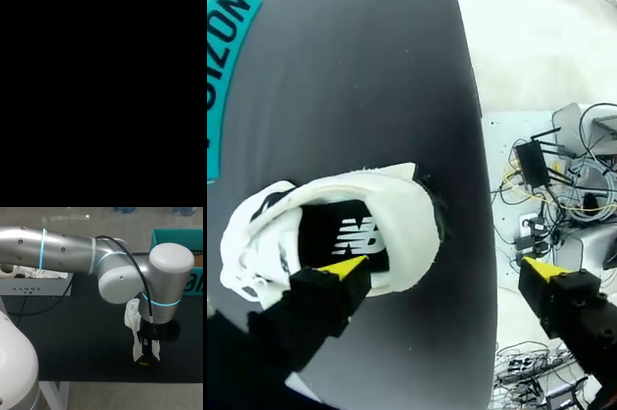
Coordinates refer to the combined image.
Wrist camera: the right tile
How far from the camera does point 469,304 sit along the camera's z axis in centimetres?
21.2

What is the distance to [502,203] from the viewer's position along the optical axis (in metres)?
0.82

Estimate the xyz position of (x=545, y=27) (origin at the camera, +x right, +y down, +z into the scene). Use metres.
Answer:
(0.821, -1.155, 0.739)

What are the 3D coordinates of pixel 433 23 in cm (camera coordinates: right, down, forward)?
(1.7, -21.3, 17.2)

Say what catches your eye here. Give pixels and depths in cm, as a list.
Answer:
- black insole [360,238]: 15.7 cm

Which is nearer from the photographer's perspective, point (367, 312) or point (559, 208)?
point (367, 312)

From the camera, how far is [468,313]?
214 mm

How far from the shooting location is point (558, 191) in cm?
75.6

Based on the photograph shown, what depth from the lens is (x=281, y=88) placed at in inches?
7.90

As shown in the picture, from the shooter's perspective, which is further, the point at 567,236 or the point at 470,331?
the point at 567,236

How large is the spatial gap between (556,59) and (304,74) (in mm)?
1343

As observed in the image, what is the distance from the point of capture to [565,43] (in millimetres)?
739

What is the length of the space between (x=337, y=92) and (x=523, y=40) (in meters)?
1.24

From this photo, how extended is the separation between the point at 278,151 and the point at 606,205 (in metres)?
1.02

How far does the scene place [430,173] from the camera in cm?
19.7

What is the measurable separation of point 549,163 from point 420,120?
838 millimetres

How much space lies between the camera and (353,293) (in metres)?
0.09

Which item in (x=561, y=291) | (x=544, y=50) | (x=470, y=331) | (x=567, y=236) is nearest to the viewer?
(x=561, y=291)
